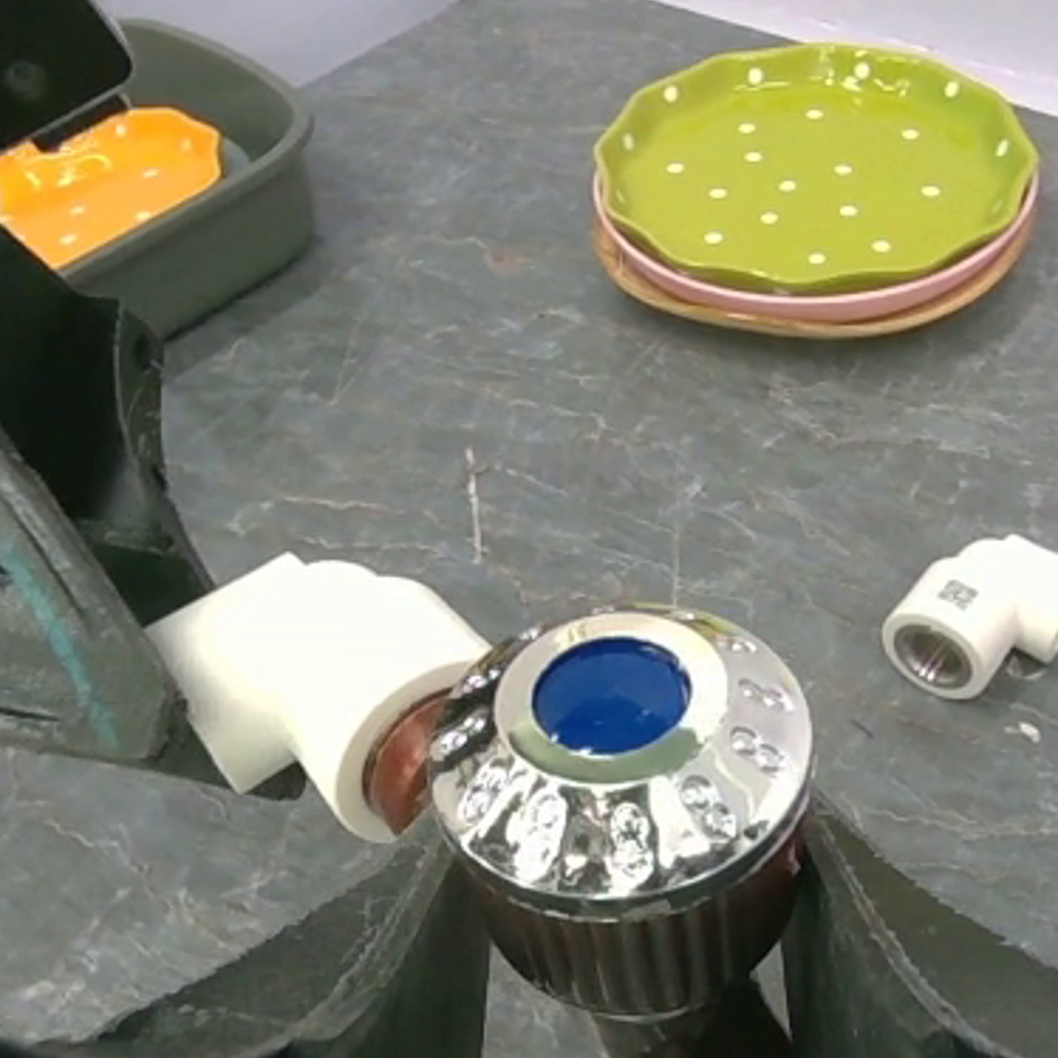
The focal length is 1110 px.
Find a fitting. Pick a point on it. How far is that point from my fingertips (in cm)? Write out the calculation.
Where the fingertips would meet: at (639, 810), depth ≈ 14.9 cm
Fitting: at (1008, 595), depth ≈ 34.8 cm
Forward = object depth − fingertip depth = 34.8 − 14.9 = 19.9 cm
Right of the fingertips ≈ 11.4 cm
Down from the fingertips ≈ -4.0 cm
Total distance = √(forward² + right² + down²) = √(19.9² + 11.4² + (-4.0)²) = 23.3 cm
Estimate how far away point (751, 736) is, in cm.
11.2
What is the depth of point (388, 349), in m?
0.514
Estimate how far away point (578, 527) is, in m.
0.432
